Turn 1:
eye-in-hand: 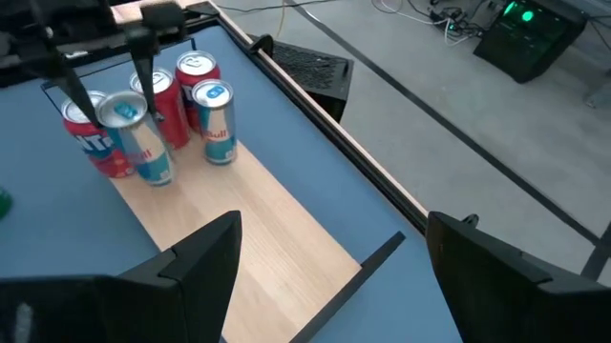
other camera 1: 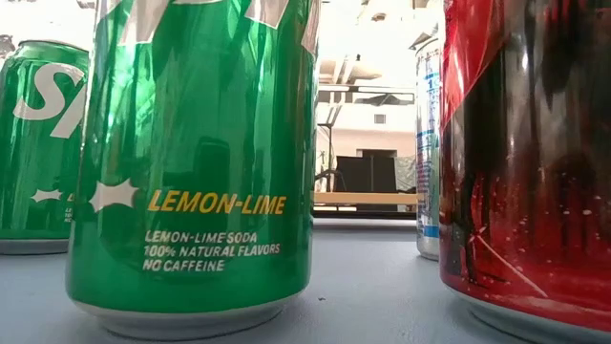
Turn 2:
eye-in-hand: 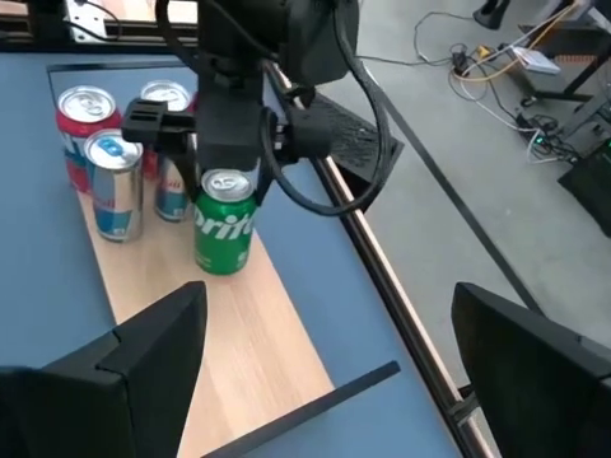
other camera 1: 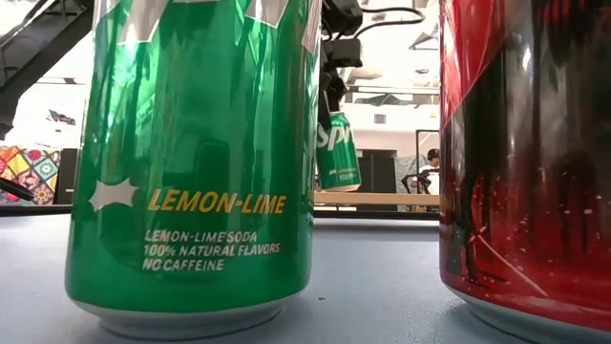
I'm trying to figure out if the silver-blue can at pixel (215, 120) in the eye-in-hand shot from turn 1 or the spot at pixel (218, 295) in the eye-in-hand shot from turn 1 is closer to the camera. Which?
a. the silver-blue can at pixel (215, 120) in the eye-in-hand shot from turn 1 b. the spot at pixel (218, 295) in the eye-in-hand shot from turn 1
b.
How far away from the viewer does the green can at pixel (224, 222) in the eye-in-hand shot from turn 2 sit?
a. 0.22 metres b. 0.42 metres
b.
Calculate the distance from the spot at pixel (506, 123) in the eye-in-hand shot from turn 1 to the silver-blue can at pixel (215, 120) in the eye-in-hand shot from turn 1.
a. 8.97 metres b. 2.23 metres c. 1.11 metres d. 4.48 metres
b.
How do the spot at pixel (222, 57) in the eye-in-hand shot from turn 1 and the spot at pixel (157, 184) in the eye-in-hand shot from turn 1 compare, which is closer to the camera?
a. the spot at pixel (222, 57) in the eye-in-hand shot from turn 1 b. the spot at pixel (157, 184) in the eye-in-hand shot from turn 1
b.
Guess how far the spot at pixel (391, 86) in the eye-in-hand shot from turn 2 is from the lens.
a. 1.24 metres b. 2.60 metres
b.
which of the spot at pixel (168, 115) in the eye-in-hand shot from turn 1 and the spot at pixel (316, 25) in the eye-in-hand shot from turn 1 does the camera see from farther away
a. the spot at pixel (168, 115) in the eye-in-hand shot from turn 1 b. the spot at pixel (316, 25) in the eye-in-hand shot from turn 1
b.
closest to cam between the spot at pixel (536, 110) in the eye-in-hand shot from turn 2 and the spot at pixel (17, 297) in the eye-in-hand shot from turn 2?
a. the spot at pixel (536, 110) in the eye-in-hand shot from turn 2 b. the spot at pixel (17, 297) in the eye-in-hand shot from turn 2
b.
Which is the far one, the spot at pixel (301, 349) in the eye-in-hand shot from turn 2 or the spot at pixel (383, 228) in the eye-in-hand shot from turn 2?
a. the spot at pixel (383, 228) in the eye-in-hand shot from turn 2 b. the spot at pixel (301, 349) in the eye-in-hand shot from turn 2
a.
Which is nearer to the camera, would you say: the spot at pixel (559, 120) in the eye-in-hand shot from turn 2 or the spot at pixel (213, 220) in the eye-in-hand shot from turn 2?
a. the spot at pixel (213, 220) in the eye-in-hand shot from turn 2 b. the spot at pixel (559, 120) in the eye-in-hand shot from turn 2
a.
